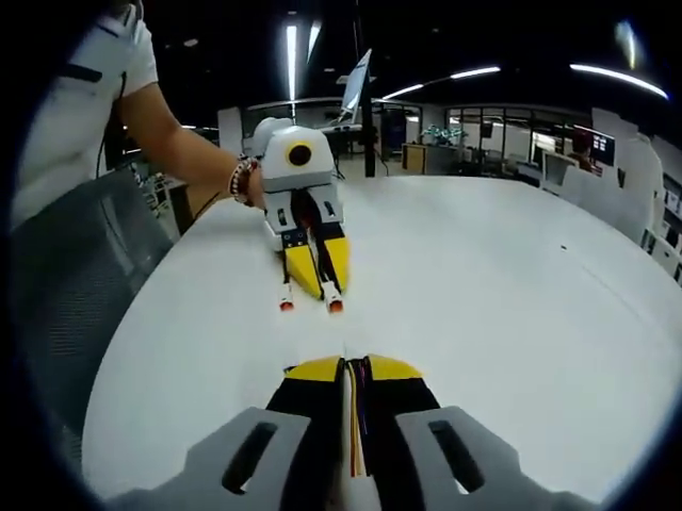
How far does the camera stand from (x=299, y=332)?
0.15 metres

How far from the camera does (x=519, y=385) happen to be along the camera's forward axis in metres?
0.09

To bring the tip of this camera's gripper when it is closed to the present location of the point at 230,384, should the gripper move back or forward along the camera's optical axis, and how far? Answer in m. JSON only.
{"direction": "back", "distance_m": 0.021}

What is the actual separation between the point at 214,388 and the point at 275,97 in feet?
22.67

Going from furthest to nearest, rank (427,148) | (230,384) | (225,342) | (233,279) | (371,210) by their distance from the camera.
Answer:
(427,148)
(371,210)
(233,279)
(225,342)
(230,384)

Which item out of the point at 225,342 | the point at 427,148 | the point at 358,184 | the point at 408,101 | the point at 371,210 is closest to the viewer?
the point at 225,342

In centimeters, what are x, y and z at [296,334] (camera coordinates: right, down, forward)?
(-3.6, 5.3, 14.5)

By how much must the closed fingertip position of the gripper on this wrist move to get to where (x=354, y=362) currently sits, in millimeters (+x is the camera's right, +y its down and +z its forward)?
(-9, 6, -5)

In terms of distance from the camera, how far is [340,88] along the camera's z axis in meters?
4.80

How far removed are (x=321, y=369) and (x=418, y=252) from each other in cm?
17.5

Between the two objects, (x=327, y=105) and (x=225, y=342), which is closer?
(x=225, y=342)

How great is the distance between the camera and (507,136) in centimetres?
366.8

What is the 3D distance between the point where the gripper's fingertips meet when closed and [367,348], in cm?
0.6

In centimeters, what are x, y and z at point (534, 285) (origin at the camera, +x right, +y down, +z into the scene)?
(18.6, 2.8, 17.0)

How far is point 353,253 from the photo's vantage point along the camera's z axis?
0.24 meters

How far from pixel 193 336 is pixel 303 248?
120mm

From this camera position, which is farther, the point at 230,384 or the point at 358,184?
the point at 358,184

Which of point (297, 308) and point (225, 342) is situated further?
point (297, 308)

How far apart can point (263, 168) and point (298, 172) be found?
0.04 meters

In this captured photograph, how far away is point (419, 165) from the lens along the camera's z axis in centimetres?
458.4

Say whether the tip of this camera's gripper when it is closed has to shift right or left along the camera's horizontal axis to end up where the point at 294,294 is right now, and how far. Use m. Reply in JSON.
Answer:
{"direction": "left", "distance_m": 0.058}

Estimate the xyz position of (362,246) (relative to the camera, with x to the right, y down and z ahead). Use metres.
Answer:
(0.015, -0.014, 0.253)

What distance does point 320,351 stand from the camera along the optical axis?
0.13 meters

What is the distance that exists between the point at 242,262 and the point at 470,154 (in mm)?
5528

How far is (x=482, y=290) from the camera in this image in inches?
6.88

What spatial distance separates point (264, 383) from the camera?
4.36 inches

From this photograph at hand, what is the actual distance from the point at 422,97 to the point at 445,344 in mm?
6865
